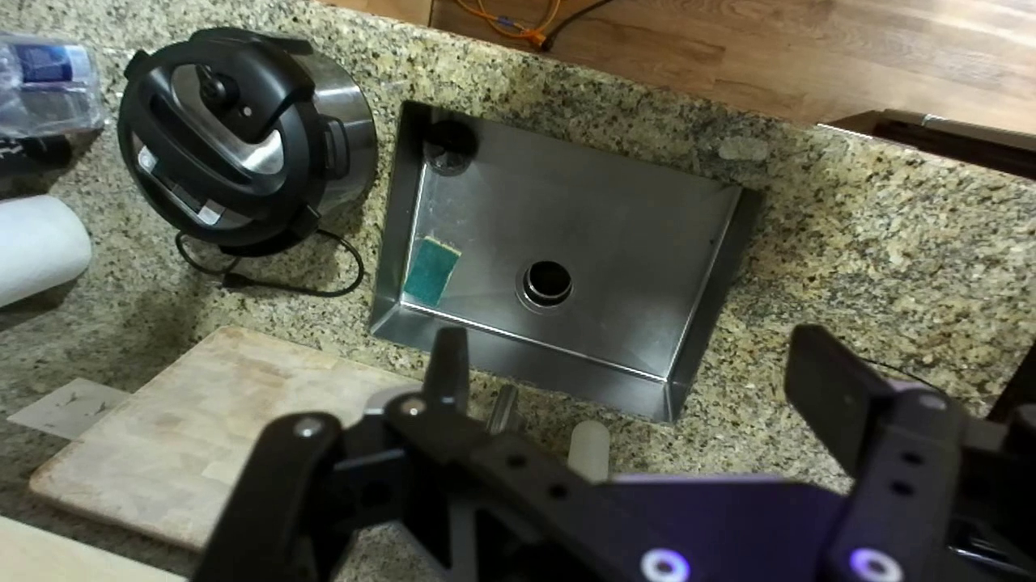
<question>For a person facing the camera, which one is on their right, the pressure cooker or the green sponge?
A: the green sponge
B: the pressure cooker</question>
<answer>B</answer>
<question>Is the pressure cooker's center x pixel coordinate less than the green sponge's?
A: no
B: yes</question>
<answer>B</answer>
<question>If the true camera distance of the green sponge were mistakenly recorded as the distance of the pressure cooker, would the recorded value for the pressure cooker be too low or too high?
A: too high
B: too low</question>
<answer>A</answer>
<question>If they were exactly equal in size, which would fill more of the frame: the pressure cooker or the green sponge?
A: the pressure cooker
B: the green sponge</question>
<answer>A</answer>
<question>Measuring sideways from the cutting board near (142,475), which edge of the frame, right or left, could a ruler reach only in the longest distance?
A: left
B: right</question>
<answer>B</answer>
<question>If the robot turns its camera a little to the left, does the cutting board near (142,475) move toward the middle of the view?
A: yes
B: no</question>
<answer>A</answer>
